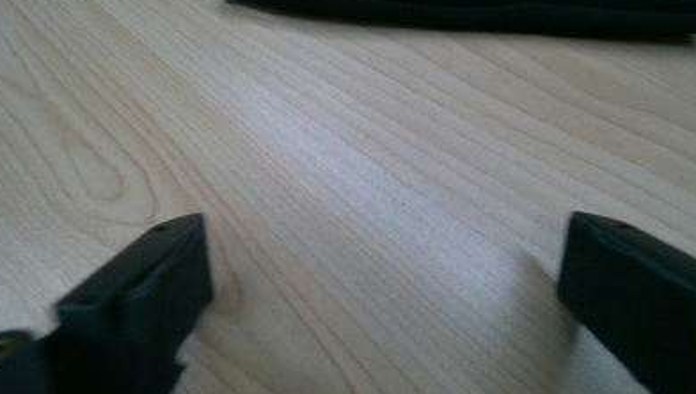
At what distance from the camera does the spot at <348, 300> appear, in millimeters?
I'd estimate 97 mm.
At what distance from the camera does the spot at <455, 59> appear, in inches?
It's roughly 5.3 in from the lens.
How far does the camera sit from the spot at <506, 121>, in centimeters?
It's roughly 12.3 cm from the lens.
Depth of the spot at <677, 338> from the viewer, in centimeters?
Its depth is about 5.8 cm.
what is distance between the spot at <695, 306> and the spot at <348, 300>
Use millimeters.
Somewhere around 66 mm.
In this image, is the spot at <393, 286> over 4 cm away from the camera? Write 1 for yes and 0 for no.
1
